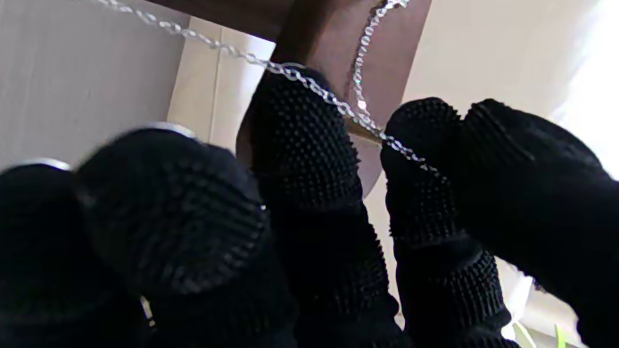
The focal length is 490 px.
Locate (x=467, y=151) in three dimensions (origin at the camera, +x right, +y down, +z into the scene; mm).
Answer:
(28, -4, 85)

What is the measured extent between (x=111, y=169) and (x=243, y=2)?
10.3cm

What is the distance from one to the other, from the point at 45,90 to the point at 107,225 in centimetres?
25.5

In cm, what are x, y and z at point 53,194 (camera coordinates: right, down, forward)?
(-3.4, 0.3, 6.7)

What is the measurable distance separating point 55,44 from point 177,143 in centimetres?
24.9

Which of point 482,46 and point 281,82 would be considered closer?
point 281,82

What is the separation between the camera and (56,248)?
0.214 ft

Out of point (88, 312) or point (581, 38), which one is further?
point (581, 38)

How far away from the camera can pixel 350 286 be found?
0.310 feet

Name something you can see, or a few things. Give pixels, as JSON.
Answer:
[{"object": "thin silver necklace", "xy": [219, 46]}]

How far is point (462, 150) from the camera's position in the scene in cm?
8.6

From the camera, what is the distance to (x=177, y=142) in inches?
2.50

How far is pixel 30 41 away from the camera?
255 mm

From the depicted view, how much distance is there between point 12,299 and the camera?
6.6 centimetres

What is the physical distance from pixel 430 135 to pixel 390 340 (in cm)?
4.2

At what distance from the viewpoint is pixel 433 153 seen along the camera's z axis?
99 mm

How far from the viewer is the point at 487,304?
0.337ft

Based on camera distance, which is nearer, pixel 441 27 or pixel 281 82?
pixel 281 82
